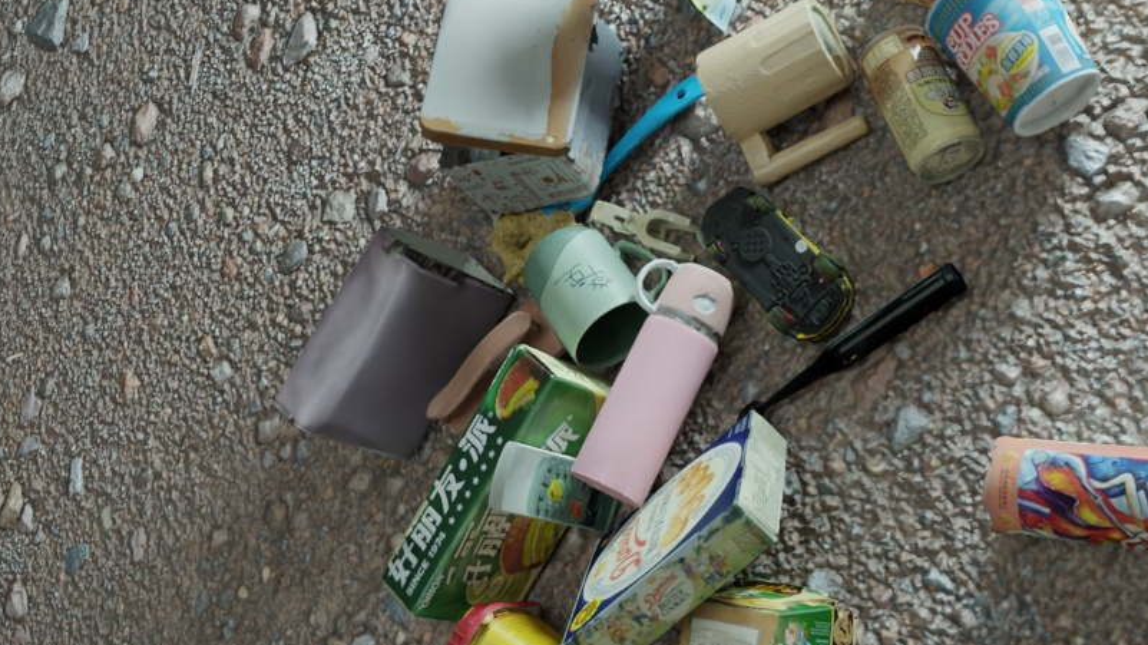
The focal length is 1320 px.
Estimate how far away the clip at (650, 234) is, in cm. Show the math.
Edge pixels: (589, 211), (695, 235)
Real size parallel to the image plane ~ 9.6 cm
Size in the image = sqrt((695 - 589)**2 + (235 - 211)**2) = 109 px
Distance = focal length * real size / size in the image = 1320 * 9.6 / 109 = 116.3 cm
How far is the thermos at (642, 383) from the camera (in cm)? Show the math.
Edge pixels: (695, 263), (615, 499)
Real size parallel to the image plane ~ 20.3 cm
Size in the image = sqrt((695 - 615)**2 + (499 - 263)**2) = 249 px
Distance = focal length * real size / size in the image = 1320 * 20.3 / 249 = 107.6 cm
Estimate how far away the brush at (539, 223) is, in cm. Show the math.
Edge pixels: (693, 75), (503, 267)
Real size parallel to the image plane ~ 24.4 cm
Size in the image = sqrt((693 - 503)**2 + (267 - 75)**2) = 270 px
Distance = focal length * real size / size in the image = 1320 * 24.4 / 270 = 119.3 cm
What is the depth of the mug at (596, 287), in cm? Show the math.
Edge pixels: (588, 226), (588, 368)
Real size parallel to the image plane ~ 12.3 cm
Size in the image = 368 - 226 = 142 px
Distance = focal length * real size / size in the image = 1320 * 12.3 / 142 = 114.3 cm
